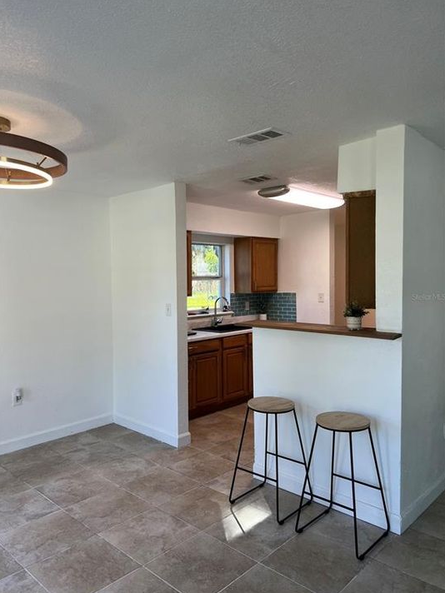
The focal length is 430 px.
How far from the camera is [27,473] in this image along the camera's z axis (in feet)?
11.1

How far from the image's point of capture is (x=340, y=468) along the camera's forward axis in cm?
276

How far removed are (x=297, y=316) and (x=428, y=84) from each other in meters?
4.04

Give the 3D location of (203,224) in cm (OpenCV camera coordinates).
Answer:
(-21, -82, 494)

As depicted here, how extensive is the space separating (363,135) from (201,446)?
2.84 m

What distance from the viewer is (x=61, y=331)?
13.6ft

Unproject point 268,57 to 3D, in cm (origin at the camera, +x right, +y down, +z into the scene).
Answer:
(18, -94, 169)

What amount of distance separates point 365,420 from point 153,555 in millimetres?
1390

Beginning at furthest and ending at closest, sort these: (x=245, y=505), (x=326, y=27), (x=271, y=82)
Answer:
(x=245, y=505)
(x=271, y=82)
(x=326, y=27)

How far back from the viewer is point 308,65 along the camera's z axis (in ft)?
5.76

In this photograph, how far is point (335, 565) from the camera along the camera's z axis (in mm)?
2225

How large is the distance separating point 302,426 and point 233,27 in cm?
242

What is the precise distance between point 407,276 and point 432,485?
146 cm

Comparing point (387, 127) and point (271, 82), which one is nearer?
point (271, 82)

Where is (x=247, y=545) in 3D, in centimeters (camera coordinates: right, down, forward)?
(14, 138, 239)

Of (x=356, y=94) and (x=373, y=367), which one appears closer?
(x=356, y=94)

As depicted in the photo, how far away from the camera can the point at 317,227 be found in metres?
5.46

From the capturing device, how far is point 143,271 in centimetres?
414

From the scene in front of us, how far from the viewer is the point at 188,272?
4.77 metres

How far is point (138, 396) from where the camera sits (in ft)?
14.0

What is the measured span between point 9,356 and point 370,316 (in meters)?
4.99

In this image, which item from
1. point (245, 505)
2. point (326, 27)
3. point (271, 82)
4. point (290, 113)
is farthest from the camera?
point (245, 505)
